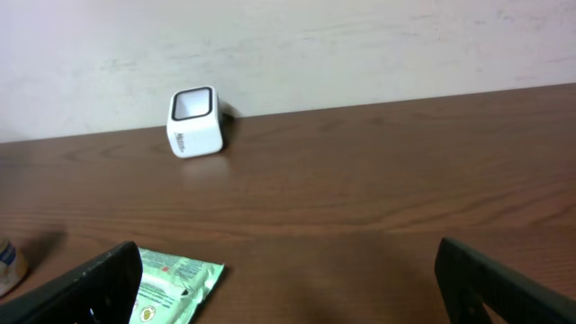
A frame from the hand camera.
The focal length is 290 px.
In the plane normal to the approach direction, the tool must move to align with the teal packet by 9.6 cm left and 13.1 cm down.
